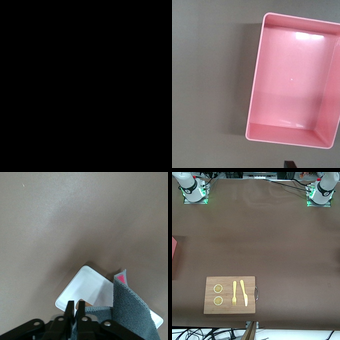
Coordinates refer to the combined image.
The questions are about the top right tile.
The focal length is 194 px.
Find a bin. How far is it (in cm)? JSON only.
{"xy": [299, 80], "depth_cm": 57.9}
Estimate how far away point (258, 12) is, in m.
0.534
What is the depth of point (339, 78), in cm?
51.9
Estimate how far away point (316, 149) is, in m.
0.634
